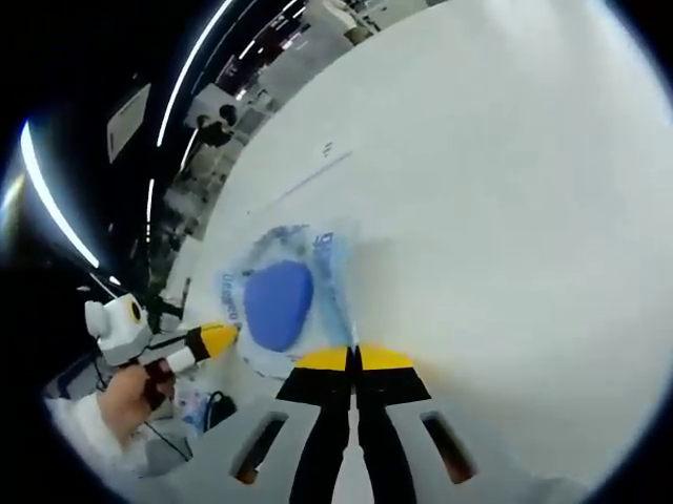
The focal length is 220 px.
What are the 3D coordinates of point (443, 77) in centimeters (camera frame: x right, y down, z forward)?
(9.6, -17.2, 16.3)

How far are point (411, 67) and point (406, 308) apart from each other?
285 millimetres

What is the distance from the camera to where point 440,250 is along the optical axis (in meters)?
0.113

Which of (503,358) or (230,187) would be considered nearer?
(503,358)

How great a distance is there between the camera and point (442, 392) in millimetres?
81

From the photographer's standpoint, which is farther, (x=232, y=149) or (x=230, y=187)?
(x=232, y=149)

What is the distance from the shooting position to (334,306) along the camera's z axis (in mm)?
133

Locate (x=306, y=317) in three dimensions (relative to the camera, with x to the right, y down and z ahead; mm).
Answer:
(-30, 51, 151)

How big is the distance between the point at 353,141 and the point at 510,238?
18.4 centimetres

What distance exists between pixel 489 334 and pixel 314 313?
0.109 m

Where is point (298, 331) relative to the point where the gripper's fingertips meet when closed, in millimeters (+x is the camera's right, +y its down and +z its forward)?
(-48, 7, 22)

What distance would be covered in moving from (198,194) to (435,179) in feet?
18.588

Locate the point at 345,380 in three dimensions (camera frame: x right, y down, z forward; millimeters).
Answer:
(-1, 52, 74)

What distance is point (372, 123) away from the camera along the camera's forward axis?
20.8 centimetres

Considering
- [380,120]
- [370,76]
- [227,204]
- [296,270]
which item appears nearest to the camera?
[296,270]

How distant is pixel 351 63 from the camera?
15.48 inches

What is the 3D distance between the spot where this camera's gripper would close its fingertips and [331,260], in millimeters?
51

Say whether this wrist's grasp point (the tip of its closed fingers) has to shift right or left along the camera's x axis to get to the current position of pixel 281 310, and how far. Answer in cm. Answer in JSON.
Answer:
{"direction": "left", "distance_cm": 6.4}

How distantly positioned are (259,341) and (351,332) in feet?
0.335

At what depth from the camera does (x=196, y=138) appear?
3.566 meters

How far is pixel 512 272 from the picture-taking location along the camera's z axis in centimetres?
8.2

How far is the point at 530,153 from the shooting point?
0.089 meters

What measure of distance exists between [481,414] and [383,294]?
0.087 metres

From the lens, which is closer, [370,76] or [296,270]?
[296,270]

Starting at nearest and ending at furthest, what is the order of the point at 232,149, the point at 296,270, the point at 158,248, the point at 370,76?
the point at 296,270 < the point at 370,76 < the point at 232,149 < the point at 158,248

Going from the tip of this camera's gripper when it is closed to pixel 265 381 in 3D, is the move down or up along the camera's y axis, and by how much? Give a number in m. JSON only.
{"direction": "down", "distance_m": 0.071}

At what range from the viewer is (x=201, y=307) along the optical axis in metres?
0.412
